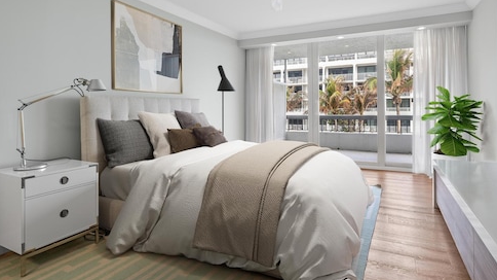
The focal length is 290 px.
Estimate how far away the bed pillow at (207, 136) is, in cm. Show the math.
Edge pixels: (195, 138), (224, 136)
Actual size ≈ 31.9 cm
Size in the image = sqrt((224 - 195)^2 + (138 - 136)^2) = 29 px
Distance = focal length * actual size / size in the image = 290 * 31.9 / 29 = 319.0 cm
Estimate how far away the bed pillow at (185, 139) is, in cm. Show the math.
Edge pixels: (168, 142), (199, 142)
Actual size ≈ 31.5 cm
Size in the image = 199 - 168 = 31 px
Distance = focal length * actual size / size in the image = 290 * 31.5 / 31 = 294.7 cm
